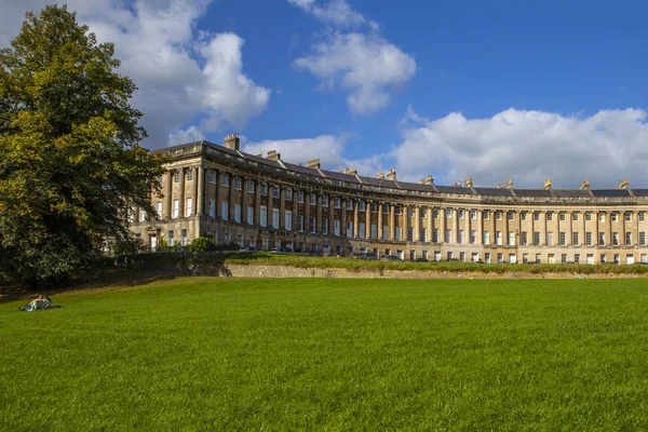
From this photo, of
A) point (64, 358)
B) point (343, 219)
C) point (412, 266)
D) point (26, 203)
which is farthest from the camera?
point (343, 219)

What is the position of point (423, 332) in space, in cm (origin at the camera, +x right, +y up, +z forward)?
(226, -262, 1213)

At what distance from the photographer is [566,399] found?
8.03 m

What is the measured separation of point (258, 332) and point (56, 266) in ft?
77.1

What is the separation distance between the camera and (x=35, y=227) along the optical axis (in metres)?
31.5

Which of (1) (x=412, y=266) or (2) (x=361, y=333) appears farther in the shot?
(1) (x=412, y=266)

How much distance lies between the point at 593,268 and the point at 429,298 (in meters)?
27.2

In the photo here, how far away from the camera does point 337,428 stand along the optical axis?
7352mm

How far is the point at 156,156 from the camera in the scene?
37.8m

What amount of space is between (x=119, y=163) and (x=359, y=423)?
29.3 meters

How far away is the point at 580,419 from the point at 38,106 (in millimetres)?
34986

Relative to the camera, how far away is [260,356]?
1048 centimetres

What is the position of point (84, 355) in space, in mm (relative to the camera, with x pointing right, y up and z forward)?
(-5013, -2931, 11250)

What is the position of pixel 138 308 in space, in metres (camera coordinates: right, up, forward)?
(-6.82, -3.40, 19.77)

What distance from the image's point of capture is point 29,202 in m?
30.3

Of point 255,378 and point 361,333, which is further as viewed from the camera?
point 361,333

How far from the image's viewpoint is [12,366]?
34.6 feet

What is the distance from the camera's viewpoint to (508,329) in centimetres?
1208

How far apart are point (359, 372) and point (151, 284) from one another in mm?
28448

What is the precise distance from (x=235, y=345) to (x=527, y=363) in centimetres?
587

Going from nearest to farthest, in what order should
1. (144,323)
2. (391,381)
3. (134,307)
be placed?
(391,381) < (144,323) < (134,307)

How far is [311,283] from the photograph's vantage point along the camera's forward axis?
109ft
